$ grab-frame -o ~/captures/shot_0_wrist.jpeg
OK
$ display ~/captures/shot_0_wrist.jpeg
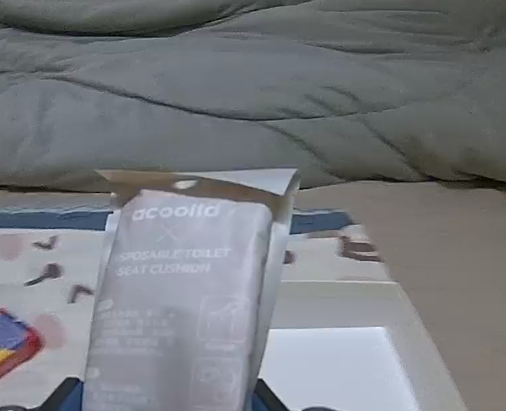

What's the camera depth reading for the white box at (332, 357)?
42.5 cm
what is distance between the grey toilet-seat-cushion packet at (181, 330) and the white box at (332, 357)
32.6 cm
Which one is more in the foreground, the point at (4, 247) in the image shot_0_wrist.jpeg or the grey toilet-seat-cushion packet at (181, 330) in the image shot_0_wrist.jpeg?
the grey toilet-seat-cushion packet at (181, 330) in the image shot_0_wrist.jpeg
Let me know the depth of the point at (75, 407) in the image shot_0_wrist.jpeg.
11.4 cm
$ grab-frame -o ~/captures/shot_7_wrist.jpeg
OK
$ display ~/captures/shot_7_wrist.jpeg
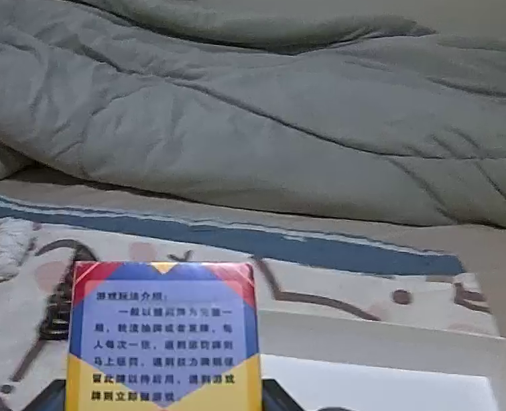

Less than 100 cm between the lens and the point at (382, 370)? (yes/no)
yes
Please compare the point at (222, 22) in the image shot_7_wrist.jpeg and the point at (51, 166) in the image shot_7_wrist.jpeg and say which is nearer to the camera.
the point at (51, 166) in the image shot_7_wrist.jpeg
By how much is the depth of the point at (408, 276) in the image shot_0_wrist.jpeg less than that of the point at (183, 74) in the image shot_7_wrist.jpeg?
24.6 cm
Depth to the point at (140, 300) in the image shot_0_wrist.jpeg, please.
13.4 cm
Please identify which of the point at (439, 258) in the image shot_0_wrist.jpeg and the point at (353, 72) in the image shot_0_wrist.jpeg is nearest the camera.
the point at (439, 258) in the image shot_0_wrist.jpeg
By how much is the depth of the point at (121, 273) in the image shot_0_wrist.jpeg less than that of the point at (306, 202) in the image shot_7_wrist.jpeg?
58.8 cm
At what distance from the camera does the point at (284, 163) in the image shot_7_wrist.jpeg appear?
73.0 cm
